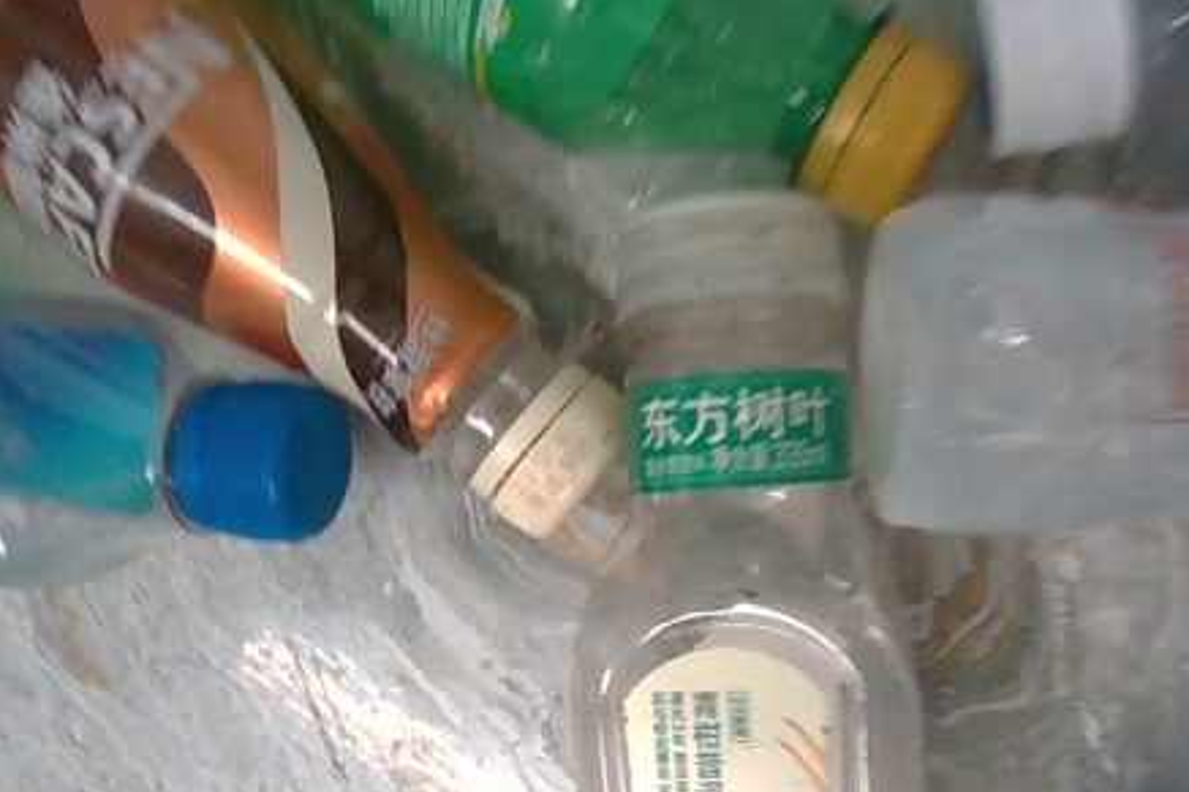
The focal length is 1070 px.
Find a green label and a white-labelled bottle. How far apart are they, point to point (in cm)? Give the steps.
Green label: pixel (744, 428), depth ≈ 17.1 cm
White-labelled bottle: pixel (744, 687), depth ≈ 16.3 cm
Offset across the image ≈ 4.0 cm
Depth offset = 17.1 − 16.3 = 0.8 cm
Straight-line distance = √(offset across the image² + depth offset²) = √(4.0² + 0.8²) = 4.1 cm
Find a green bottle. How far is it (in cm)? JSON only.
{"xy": [648, 6], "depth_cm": 16.1}
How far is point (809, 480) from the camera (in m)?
0.175
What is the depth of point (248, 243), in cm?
17.8
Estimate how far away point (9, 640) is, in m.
0.246
